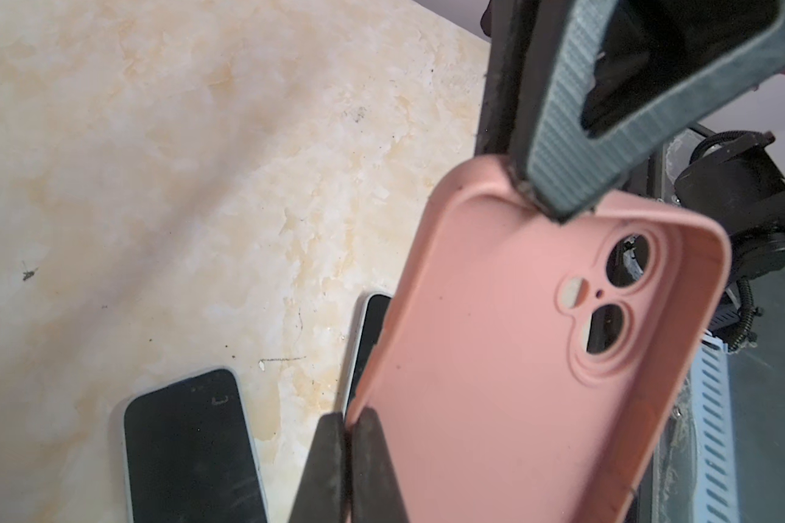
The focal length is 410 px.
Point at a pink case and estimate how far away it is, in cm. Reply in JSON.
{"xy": [521, 423], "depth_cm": 10.1}
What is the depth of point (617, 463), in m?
0.108
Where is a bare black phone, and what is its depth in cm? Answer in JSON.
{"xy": [192, 476], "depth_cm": 24.7}
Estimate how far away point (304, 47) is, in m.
0.502
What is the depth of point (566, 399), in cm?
10.3
